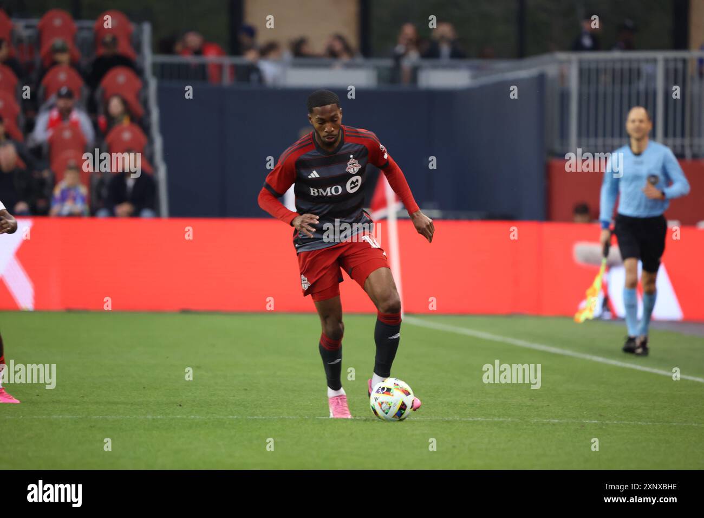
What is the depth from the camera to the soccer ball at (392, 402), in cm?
825.8
